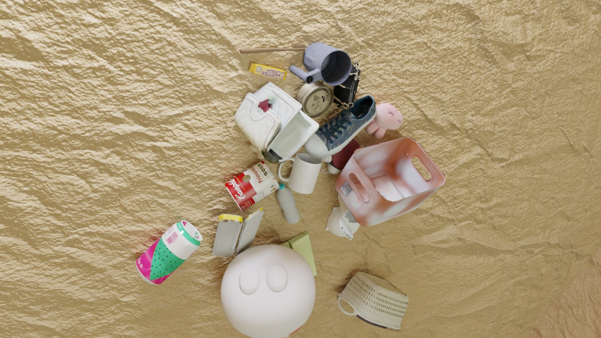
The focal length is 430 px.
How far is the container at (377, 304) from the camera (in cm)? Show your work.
Opposite edges: (339, 293), (402, 318)
True span ≈ 24.1 cm
Apparent span = √((402 − 339)² + (318 − 293)²) = 68 px
Distance = focal length × true span / apparent span = 430 × 24.1 / 68 = 152.4 cm
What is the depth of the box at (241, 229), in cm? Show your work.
Opposite edges: (212, 254), (263, 209)
True span ≈ 18.3 cm
Apparent span = √((263 − 212)² + (254 − 209)²) = 68 px
Distance = focal length × true span / apparent span = 430 × 18.3 / 68 = 115.7 cm
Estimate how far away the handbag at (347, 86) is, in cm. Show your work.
Opposite edges: (355, 61), (341, 109)
True span ≈ 12.9 cm
Apparent span = √((355 − 341)² + (109 − 61)²) = 50 px
Distance = focal length × true span / apparent span = 430 × 12.9 / 50 = 110.9 cm
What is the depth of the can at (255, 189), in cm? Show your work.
Opposite edges: (232, 197), (272, 172)
True span ≈ 12.3 cm
Apparent span = √((272 − 232)² + (197 − 172)²) = 47 px
Distance = focal length × true span / apparent span = 430 × 12.3 / 47 = 112.5 cm
